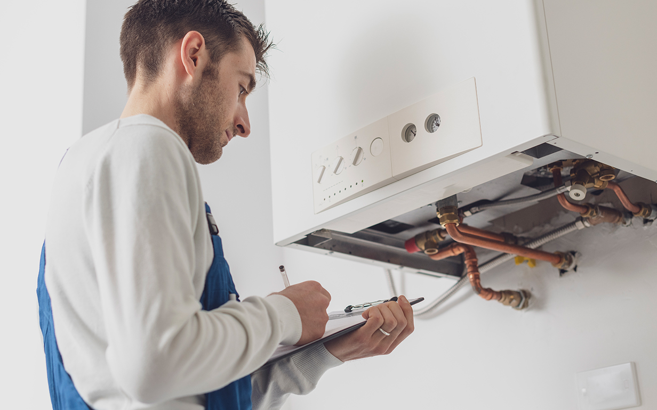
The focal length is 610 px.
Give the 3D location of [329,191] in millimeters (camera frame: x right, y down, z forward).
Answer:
(2, -23, 1051)

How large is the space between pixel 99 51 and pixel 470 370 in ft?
3.74

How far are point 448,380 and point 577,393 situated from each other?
0.30 m

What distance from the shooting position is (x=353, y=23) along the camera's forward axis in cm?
109

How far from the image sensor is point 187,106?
2.66 feet

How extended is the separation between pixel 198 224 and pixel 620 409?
2.70 feet

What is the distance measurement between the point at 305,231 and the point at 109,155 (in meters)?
0.54

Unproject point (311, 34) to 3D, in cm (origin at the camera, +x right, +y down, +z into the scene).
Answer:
(-3, -33, 117)

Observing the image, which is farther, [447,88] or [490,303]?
[490,303]

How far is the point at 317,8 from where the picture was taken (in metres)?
1.17

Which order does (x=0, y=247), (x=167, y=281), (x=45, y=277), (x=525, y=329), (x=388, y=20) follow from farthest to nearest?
(x=0, y=247)
(x=525, y=329)
(x=388, y=20)
(x=45, y=277)
(x=167, y=281)

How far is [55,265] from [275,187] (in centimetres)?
59

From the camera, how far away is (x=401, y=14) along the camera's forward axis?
0.99 metres

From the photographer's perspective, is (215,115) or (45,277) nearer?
(45,277)

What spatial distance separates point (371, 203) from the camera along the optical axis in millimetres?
979

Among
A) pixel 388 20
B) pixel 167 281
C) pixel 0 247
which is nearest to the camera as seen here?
pixel 167 281

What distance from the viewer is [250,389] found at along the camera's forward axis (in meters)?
0.68

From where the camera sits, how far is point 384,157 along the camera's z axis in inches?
37.8

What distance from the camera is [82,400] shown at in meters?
0.62

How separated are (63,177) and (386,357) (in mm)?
1000

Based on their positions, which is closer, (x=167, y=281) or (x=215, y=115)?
(x=167, y=281)

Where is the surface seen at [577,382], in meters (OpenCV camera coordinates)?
(0.45, 0.32, 1.11)

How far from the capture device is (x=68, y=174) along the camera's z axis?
66 cm
